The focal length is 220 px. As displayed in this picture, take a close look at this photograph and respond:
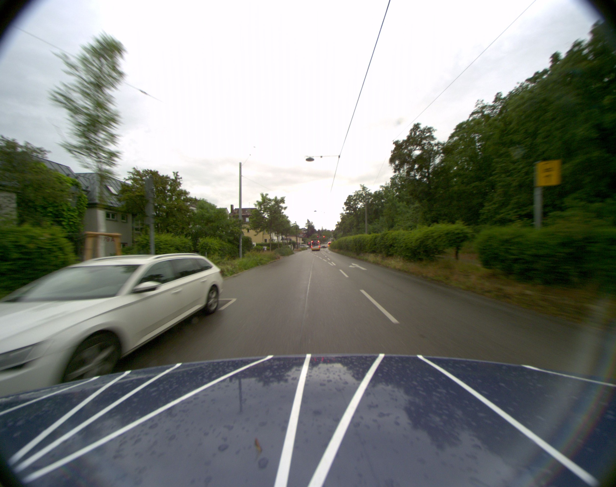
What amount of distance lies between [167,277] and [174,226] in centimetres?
1915

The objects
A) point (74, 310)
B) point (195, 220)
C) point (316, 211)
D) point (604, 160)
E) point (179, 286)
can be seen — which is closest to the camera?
point (74, 310)

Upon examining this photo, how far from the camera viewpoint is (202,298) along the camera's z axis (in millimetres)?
4748

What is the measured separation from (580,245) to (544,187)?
1.93m

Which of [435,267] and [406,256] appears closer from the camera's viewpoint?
[435,267]

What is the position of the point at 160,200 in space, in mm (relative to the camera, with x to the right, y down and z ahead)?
(-14246, -4378, 20728)

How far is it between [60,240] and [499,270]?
46.8ft

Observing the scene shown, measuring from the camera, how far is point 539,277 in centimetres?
518

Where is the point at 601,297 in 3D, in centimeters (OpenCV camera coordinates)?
(567, 101, 420)

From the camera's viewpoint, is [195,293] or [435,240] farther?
[435,240]

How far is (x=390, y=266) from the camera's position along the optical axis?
1420 cm

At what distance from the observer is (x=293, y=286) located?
8857 mm

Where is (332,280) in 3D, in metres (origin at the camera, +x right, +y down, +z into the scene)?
(1.08, 1.63, 10.13)

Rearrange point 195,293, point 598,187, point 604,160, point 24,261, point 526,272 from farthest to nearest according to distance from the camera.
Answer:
point 598,187 > point 604,160 > point 24,261 > point 526,272 > point 195,293

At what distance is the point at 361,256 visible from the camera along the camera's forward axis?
24090 mm

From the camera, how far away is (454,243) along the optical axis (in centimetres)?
803

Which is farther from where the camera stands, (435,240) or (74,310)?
(435,240)

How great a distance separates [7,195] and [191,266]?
62.2 ft

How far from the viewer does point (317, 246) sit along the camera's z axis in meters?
66.1

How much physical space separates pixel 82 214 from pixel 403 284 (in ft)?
80.6

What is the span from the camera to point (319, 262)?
20675 millimetres

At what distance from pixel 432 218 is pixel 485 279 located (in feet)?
41.1

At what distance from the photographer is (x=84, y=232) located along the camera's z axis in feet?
63.4
